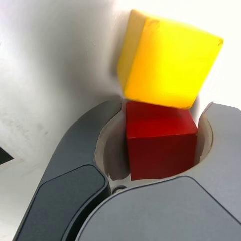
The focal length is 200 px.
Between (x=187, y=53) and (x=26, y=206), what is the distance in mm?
217

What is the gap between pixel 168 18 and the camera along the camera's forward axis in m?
0.119

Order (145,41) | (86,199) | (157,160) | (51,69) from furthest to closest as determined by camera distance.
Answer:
(51,69)
(157,160)
(145,41)
(86,199)

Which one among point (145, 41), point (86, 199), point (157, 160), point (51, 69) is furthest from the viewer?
point (51, 69)

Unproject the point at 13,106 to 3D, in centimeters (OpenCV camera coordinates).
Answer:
(-7.7, -1.0, 14.2)

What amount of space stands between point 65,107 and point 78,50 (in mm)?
44

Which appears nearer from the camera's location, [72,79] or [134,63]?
[134,63]

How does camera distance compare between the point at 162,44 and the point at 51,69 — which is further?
the point at 51,69

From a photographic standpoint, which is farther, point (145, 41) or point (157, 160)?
point (157, 160)

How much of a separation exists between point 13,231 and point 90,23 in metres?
0.250

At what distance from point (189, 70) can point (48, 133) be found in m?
0.119

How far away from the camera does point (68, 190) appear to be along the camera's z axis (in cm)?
6.9

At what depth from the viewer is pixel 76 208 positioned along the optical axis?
63 mm

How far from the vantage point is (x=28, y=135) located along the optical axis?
0.520 ft

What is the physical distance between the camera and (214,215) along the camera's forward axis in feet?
0.165

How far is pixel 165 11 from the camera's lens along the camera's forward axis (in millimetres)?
117

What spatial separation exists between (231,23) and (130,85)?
0.086 m

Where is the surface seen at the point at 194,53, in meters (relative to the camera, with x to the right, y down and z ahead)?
(0.034, -0.031, 0.089)

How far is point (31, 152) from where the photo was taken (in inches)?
6.65

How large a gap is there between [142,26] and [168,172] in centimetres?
8.0

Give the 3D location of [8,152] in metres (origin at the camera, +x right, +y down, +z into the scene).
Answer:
(-0.094, 0.027, 0.166)

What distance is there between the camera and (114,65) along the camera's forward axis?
13.3 cm

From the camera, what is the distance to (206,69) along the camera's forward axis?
0.305 ft
